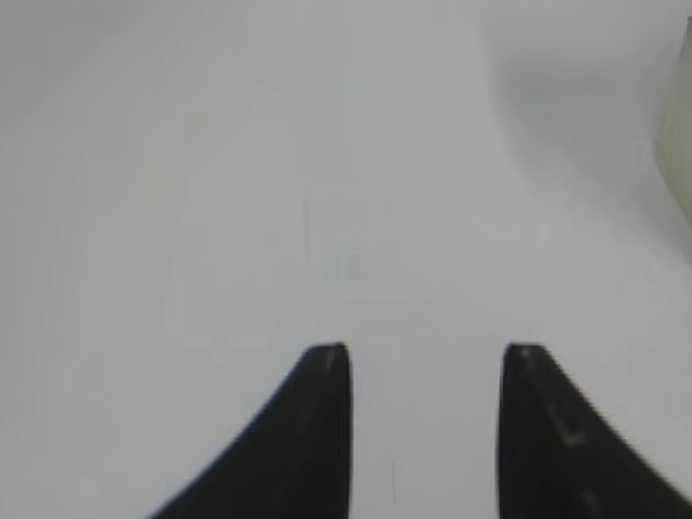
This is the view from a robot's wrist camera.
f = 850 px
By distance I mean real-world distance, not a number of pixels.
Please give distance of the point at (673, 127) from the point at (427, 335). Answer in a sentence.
From the point at (673, 127) to the point at (427, 335) it is 19.7 centimetres.
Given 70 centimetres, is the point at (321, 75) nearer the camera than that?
Yep.
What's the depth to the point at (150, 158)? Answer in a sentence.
From where the picture was taken, the point at (150, 158) is about 52.1 centimetres away.
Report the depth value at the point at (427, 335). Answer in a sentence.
From the lens, the point at (427, 335) is about 43.2 centimetres away.
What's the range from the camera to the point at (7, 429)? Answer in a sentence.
From the viewpoint of this photo, the point at (7, 429) is 40.5 centimetres away.
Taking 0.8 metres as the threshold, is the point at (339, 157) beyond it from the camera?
Nope.
